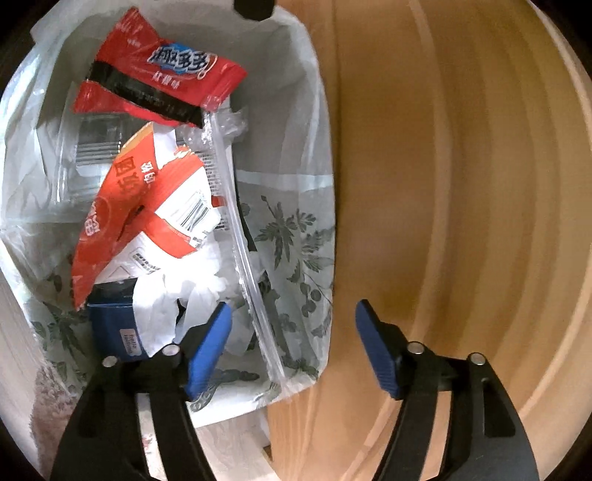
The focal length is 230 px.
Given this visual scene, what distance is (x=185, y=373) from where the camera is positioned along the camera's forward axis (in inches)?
2.42

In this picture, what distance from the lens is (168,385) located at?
0.050 metres
